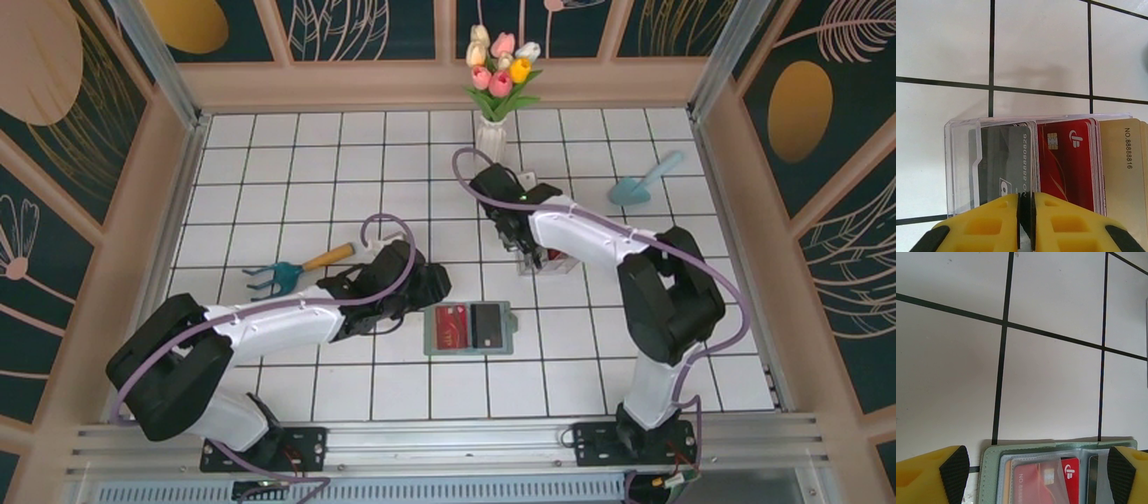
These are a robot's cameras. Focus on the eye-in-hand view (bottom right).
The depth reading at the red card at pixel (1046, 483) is 152 millimeters.
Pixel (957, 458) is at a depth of 86 millimeters.
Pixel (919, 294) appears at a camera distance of 130 millimeters.
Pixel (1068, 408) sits 175 millimeters from the camera.
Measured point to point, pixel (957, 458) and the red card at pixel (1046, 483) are 91 millimeters apart.
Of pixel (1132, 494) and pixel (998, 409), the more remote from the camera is pixel (998, 409).
